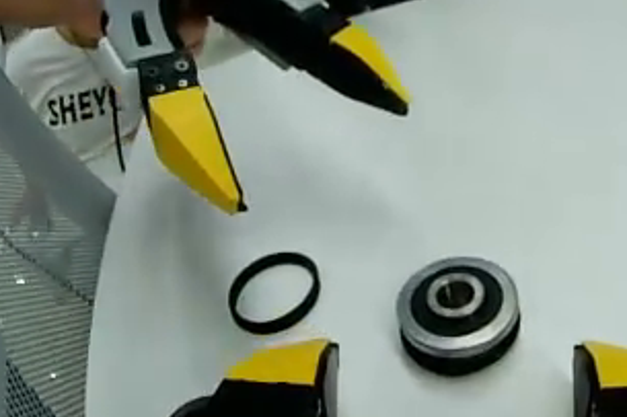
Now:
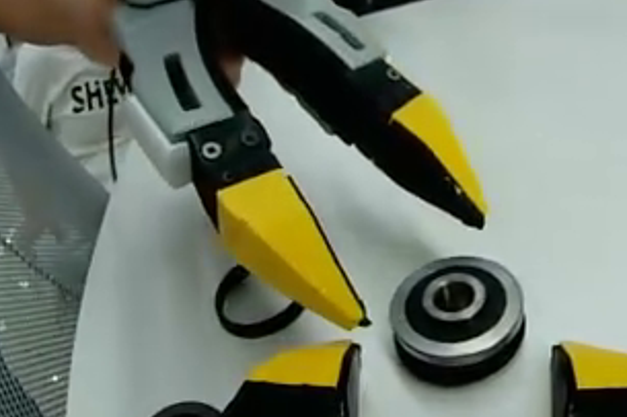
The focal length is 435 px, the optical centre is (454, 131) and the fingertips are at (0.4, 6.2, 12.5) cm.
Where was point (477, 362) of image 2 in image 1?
[476, 354]
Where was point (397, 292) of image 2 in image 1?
[403, 290]
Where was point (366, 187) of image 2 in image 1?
[368, 187]
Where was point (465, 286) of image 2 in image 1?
[465, 285]
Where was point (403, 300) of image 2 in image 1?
[409, 298]
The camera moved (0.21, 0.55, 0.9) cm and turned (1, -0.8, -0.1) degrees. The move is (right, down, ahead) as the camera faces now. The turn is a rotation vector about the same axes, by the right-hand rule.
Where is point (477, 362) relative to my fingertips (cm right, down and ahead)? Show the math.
In image 1: (476, 354)
Lens distortion: too large to triangulate
Depth by eye ≈ 11.3 cm
Right of the camera ≈ 0.7 cm
Down from the camera ≈ 6.7 cm
From the fingertips = (right, down, depth) - fingertips = (0.7, 6.7, 11.3) - (0.4, 6.2, 12.5) = (0.3, 0.5, -1.2) cm
If I closed now, would that point be between the fingertips? yes
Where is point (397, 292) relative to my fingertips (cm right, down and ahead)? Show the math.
In image 1: (403, 290)
Lens distortion: too large to triangulate
Depth by eye ≈ 13.4 cm
Right of the camera ≈ -1.9 cm
Down from the camera ≈ 5.2 cm
From the fingertips = (right, down, depth) - fingertips = (-1.9, 5.2, 13.4) - (0.4, 6.2, 12.5) = (-2.3, -1.0, 0.9) cm
If I closed now, would that point be between the fingertips? maybe
